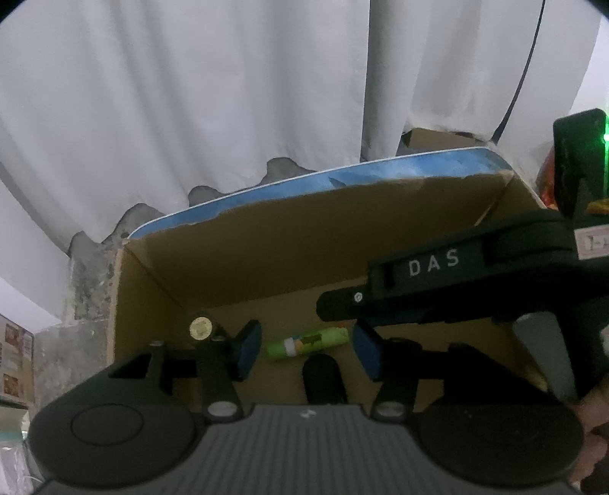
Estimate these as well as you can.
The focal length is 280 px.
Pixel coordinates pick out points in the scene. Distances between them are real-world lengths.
Length of the straight line joining pixel <228, 421> and pixel <88, 386>?
0.042 meters
Who's closer to the camera, pixel <461, 330> or pixel <424, 418>?
Pixel <424, 418>
Depth order question: does pixel <163, 406> come after pixel <406, 330> going away from the camera?
No
nearer the camera? pixel <228, 421> or pixel <300, 393>
Pixel <228, 421>
How far away from the viewer does pixel <88, 386> sit?
0.053 meters
